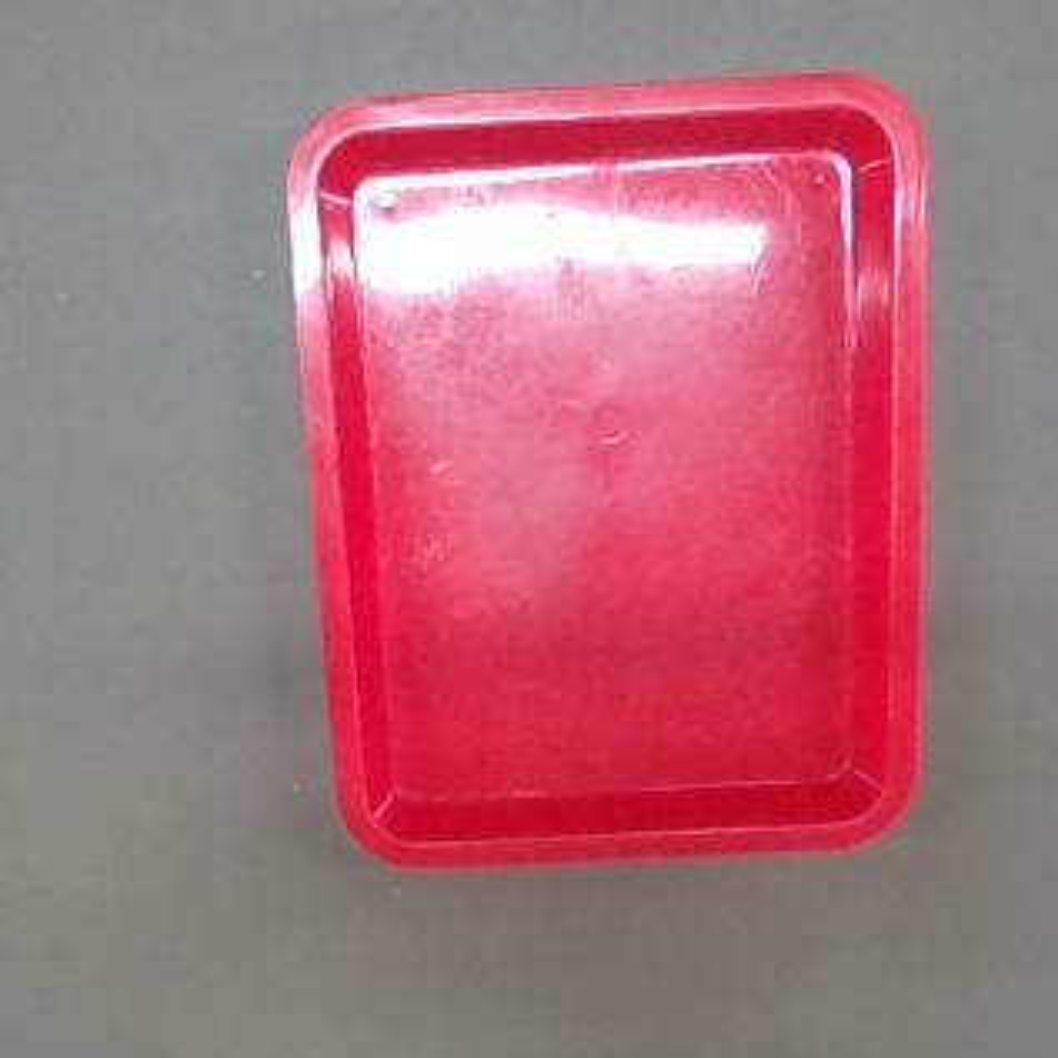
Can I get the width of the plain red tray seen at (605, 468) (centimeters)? I'd put it at 26.4 cm.
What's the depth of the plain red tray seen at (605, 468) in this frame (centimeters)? It's about 58.4 cm away.
